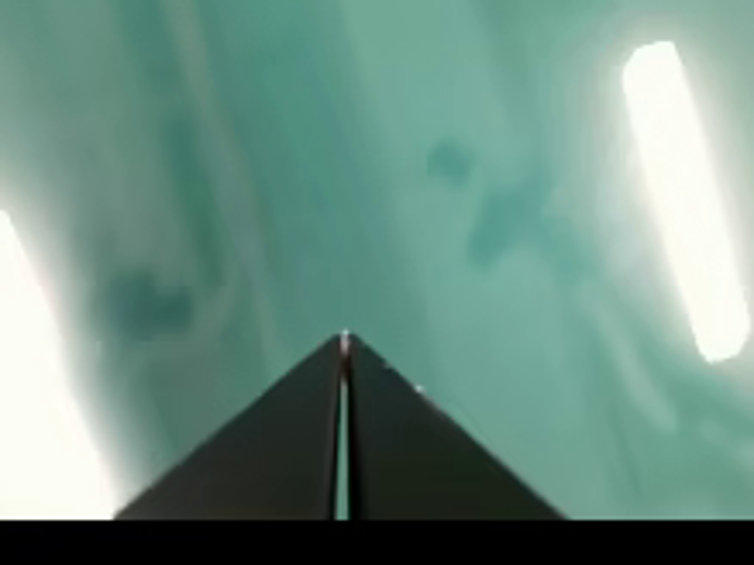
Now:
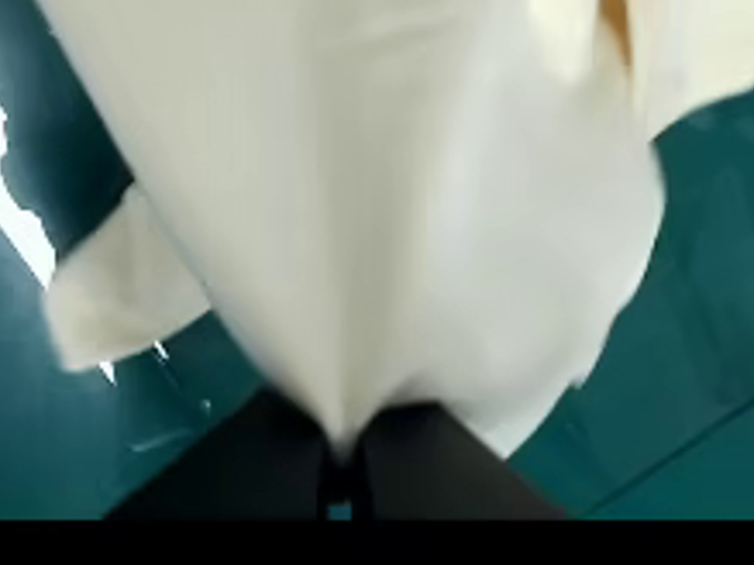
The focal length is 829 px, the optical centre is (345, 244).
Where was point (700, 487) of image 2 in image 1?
out of view
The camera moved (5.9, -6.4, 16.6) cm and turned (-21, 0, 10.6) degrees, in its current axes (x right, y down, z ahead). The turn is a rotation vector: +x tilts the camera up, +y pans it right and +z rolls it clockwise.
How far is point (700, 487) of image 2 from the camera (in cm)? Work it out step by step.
In image 1: out of view, so can't triangulate
Depth by eye ≈ 44.3 cm
